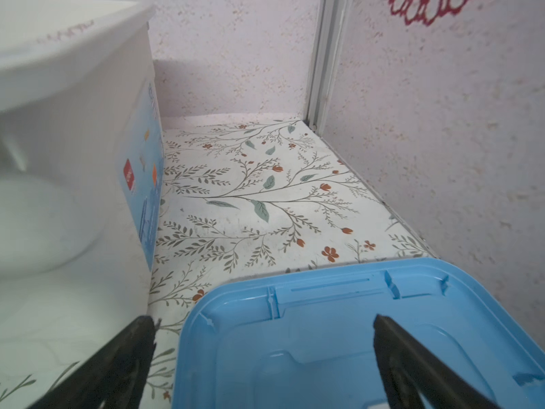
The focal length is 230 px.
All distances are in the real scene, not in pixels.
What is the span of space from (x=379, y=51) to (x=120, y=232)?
1.313 ft

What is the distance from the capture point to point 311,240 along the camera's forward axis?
0.247 m

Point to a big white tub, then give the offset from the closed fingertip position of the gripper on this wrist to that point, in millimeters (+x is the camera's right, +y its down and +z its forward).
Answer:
(29, 142), offset (-68, -65, -31)

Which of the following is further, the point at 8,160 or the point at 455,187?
the point at 455,187

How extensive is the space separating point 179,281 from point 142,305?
38mm

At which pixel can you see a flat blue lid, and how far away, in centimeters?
[347, 336], 17.6 centimeters

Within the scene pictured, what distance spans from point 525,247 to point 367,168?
0.220 m

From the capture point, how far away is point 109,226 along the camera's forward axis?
0.366ft

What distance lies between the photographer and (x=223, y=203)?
0.277 meters

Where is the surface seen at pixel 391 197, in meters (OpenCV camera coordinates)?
(0.186, -0.011, 0.365)

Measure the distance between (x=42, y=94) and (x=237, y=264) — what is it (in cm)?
18.2

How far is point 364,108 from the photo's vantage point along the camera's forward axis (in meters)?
0.391

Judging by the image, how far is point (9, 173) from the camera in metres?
0.065

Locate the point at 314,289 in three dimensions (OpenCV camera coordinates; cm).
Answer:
(3.6, 6.8, 20.0)

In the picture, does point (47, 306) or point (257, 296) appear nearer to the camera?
point (47, 306)

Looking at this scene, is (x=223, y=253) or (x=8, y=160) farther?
(x=223, y=253)

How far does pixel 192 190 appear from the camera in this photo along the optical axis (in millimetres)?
291

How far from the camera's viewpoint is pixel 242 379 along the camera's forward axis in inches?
5.97

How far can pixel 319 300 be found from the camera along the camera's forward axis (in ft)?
0.636
